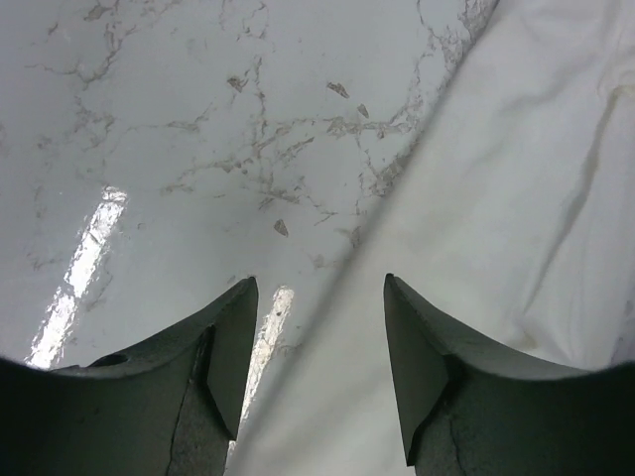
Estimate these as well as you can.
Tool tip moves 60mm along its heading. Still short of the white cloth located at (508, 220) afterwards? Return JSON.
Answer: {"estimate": true}
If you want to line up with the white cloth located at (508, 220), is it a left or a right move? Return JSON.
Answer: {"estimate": "right"}
